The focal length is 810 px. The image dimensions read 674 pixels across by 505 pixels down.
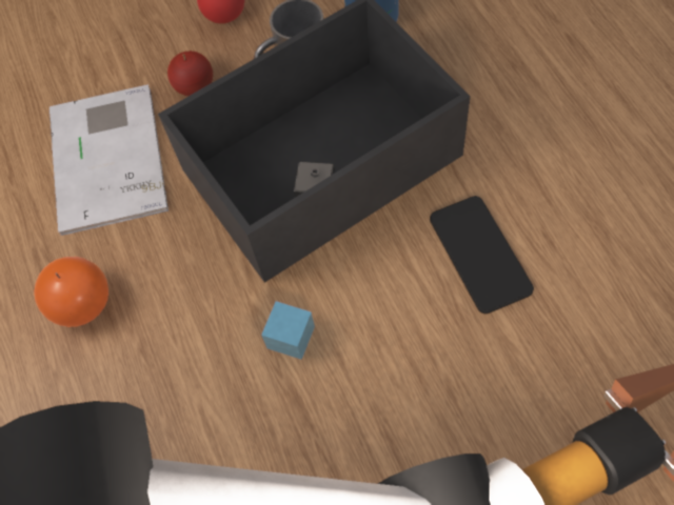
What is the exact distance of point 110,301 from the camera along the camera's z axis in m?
0.962

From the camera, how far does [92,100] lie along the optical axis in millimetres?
1091

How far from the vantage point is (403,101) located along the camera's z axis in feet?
3.485

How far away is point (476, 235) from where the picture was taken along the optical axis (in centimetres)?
95.8

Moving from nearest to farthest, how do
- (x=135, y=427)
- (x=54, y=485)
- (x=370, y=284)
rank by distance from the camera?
1. (x=54, y=485)
2. (x=135, y=427)
3. (x=370, y=284)

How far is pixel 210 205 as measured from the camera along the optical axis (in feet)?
3.271

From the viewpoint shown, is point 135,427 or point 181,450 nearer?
point 135,427

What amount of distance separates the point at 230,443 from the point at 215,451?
18mm

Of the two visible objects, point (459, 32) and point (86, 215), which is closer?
point (86, 215)

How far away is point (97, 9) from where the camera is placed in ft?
3.876

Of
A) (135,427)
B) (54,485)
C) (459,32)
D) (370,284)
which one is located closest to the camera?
(54,485)

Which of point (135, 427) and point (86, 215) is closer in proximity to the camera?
point (135, 427)

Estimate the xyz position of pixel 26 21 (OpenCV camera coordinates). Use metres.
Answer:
(-0.455, -0.339, 1.181)

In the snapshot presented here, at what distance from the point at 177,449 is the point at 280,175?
14.22 inches

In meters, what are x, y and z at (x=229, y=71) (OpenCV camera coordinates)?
(-0.149, -0.251, 1.111)

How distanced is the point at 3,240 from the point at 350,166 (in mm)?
459

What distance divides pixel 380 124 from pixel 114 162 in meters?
0.349

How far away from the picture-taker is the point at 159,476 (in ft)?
1.619

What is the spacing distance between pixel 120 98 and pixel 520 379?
63.9 centimetres

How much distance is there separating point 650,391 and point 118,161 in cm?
69.6

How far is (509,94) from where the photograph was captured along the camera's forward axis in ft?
3.475

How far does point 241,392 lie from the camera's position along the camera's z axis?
0.898m

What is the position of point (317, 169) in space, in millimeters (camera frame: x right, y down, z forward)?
(-23, -99, 966)
